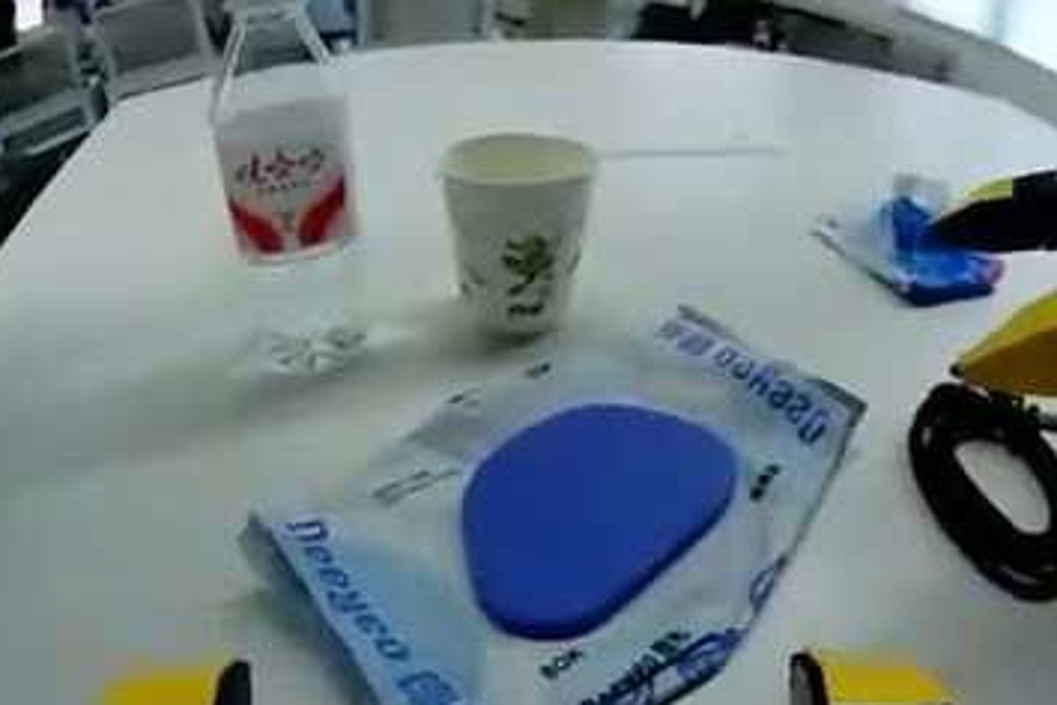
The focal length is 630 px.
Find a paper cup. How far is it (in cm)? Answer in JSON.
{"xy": [515, 186], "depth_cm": 24.1}
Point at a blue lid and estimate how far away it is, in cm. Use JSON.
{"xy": [595, 497], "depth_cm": 21.3}
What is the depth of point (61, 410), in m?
0.257
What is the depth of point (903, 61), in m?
1.829
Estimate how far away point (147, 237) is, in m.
0.396
